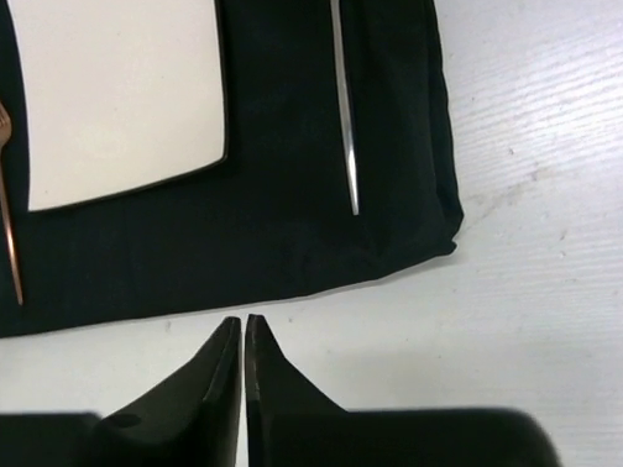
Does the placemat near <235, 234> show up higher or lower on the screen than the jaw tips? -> higher
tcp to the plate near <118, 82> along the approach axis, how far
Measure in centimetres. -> 26.8 cm
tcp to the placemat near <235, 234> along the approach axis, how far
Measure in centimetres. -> 14.9 cm
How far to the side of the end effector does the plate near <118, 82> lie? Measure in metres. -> 0.105 m to the left
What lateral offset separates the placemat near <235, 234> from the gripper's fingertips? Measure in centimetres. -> 1.2 cm to the left
